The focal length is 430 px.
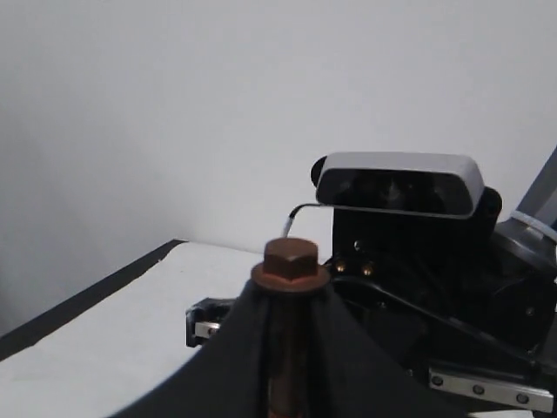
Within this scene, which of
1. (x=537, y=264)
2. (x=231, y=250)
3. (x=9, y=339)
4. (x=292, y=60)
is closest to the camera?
(x=537, y=264)

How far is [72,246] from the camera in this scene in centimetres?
92.6

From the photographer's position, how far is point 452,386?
163 millimetres

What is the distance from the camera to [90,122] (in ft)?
2.69

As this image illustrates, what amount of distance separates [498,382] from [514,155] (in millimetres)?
549

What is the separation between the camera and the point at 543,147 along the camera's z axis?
612 millimetres

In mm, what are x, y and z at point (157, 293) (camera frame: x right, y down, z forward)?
(-186, 157, 658)

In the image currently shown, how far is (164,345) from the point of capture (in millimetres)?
533

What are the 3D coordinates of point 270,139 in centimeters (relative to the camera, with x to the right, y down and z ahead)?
(-1.5, -8.6, 72.6)

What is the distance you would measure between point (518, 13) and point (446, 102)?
0.14 meters

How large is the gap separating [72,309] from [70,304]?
0.053 feet

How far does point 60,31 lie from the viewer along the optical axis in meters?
0.78

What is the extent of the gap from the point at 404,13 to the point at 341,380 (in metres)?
0.62

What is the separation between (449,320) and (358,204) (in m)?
0.06

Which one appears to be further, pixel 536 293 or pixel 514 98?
pixel 514 98

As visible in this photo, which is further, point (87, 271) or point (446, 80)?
point (87, 271)

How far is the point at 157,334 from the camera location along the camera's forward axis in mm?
554

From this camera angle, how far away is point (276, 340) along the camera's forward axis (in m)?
0.10

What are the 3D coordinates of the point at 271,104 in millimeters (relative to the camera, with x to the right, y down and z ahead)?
(-13, -142, 705)

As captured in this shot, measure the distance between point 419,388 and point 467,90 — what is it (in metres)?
0.62

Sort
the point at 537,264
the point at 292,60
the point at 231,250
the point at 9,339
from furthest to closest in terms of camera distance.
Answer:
the point at 231,250 → the point at 292,60 → the point at 9,339 → the point at 537,264

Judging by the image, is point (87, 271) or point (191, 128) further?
point (87, 271)

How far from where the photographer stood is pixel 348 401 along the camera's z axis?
6.4 cm
